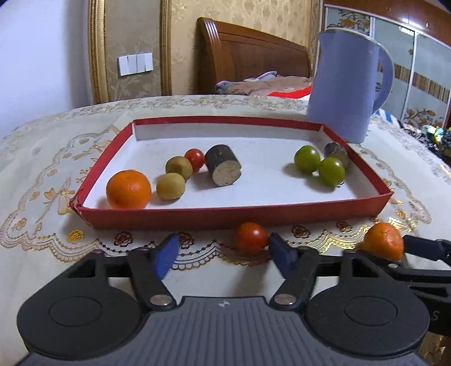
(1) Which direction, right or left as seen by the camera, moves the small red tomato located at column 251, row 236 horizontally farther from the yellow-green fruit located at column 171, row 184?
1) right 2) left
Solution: 1) right
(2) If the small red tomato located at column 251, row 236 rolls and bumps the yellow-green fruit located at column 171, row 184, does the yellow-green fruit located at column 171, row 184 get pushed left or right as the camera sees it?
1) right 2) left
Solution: 2) left
